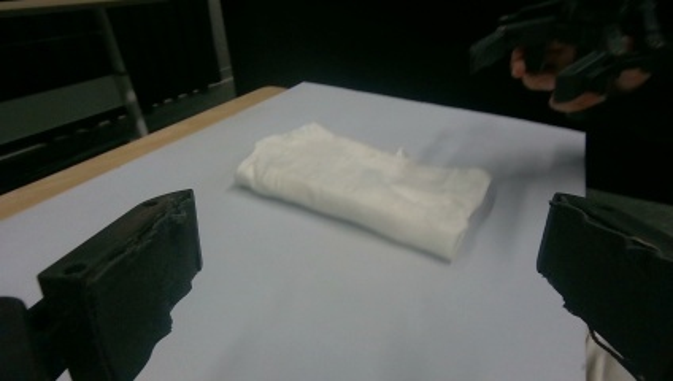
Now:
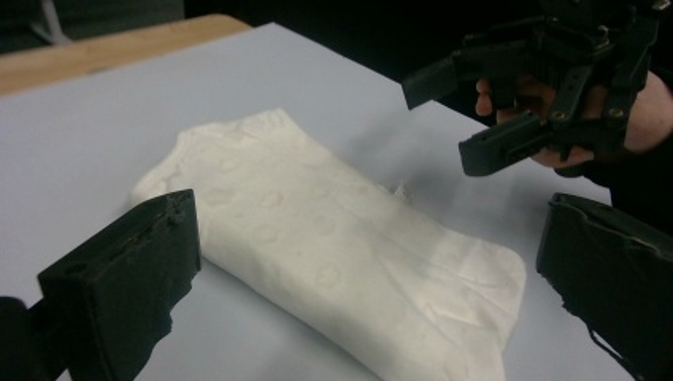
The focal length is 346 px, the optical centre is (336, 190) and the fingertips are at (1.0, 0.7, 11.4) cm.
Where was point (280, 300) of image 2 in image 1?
[325, 208]
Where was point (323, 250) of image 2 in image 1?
[347, 180]
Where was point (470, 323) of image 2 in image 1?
[447, 205]
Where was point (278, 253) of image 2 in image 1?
[321, 183]
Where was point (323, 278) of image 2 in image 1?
[348, 190]
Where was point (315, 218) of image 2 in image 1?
[341, 169]
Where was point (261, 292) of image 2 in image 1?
[314, 208]
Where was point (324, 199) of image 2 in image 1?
[347, 161]
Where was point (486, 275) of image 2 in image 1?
[461, 185]
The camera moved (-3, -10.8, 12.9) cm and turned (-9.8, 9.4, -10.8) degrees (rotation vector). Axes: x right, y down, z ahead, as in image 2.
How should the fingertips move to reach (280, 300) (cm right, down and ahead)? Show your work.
In image 1: (325, 208)
Lens distortion: small
Without the rotation = (325, 208) rotated by (9.8, -9.4, 10.8) degrees = (270, 141)
Disparity in y = 141 − 300 = -159 px
Pixels from centre = 141 − 190 = -49 px
Depth = (focal length × move down − pixels from centre × move ahead) / disparity = (346 × (-10.8) − (-49) × 12.9) / (-159) = (-3736.8 − (-632.1)) / (-159) = -3104.7 / (-159) = 19.5 cm
Right of the camera = (x − centre x) × depth / focal length = (280 − 336) × 19.5 / 346 = -3.2 cm
Down from the camera = (y − centre y) × depth / focal length = (300 − 190) × 19.5 / 346 = 6.2 cm
From the fingertips = (right, down, depth) − fingertips = (-3.2, 6.2, 19.5) − (1.0, 0.7, 11.4) = (-4.2, 5.5, 8.1) cm
If I closed now, would that point be between the fingertips? no
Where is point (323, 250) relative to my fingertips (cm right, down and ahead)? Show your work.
In image 1: (347, 180)
Lens distortion: small
Without the rotation = (347, 180) rotated by (9.8, -9.4, 10.8) degrees = (297, 117)
Disparity in y = 117 − 250 = -133 px
Pixels from centre = 117 − 190 = -73 px
Depth = (focal length × move down − pixels from centre × move ahead) / disparity = (346 × (-10.8) − (-73) × 12.9) / (-133) = (-3736.8 − (-941.7)) / (-133) = -2795.1 / (-133) = 21.0 cm
Right of the camera = (x − centre x) × depth / focal length = (323 − 336) × 21.0 / 346 = -0.8 cm
Down from the camera = (y − centre y) × depth / focal length = (250 − 190) × 21.0 / 346 = 3.6 cm
From the fingertips = (right, down, depth) − fingertips = (-0.8, 3.6, 21.0) − (1.0, 0.7, 11.4) = (-1.8, 2.9, 9.6) cm
If I closed now, would that point be between the fingertips? no
